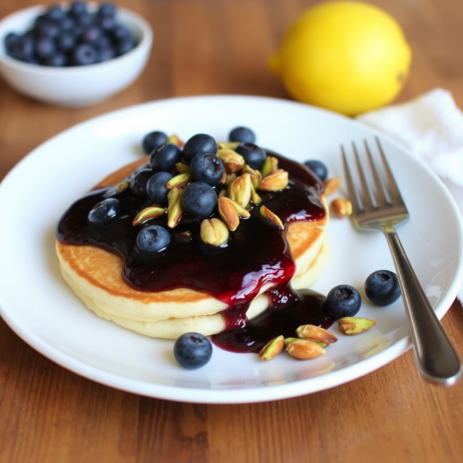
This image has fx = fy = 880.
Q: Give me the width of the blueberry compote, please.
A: 4.4 in.
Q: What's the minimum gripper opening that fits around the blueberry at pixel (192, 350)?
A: 0.6 in.
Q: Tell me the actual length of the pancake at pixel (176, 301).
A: 4.0 in.
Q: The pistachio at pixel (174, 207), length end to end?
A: 0.7 in.
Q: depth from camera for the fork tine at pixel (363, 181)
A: 17.2 in.
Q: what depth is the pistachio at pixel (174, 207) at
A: 14.5 in.
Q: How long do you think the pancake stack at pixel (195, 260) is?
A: 4.3 in.
